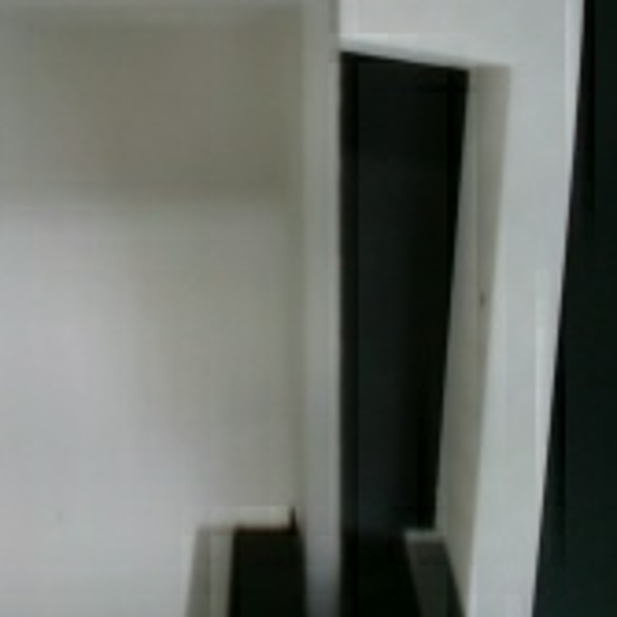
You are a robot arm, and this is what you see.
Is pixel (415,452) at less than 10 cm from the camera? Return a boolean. False
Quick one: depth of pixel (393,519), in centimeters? 20.5 cm
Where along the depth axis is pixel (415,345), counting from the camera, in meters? 0.199 m
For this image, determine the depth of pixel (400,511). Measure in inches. 8.1 in
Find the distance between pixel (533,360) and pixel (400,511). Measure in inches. 2.2 in
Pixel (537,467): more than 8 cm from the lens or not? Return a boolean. True
